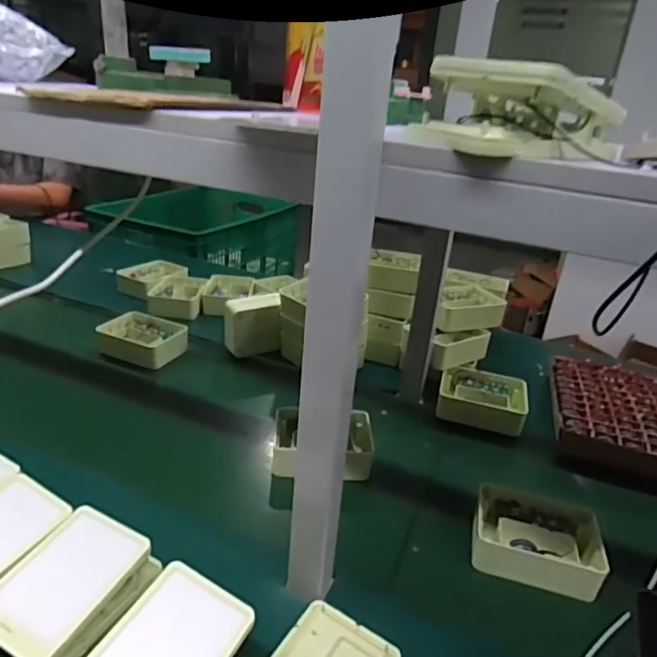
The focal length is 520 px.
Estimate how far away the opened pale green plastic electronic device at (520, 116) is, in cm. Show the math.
Endpoints: (428, 133), (619, 147)
Physical size: about 14.3 cm
Size in pixels = sqrt((619 - 428)^2 + (147 - 133)^2) = 192 px
Depth = focal length * physical size / size in pixels = 520 * 14.3 / 192 = 38.7 cm
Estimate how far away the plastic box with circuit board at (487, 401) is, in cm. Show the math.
Endpoints: (438, 391), (528, 411)
Physical size: about 15.9 cm
Size in pixels = sqrt((528 - 438)^2 + (411 - 391)^2) = 92 px
Depth = focal length * physical size / size in pixels = 520 * 15.9 / 92 = 89.9 cm
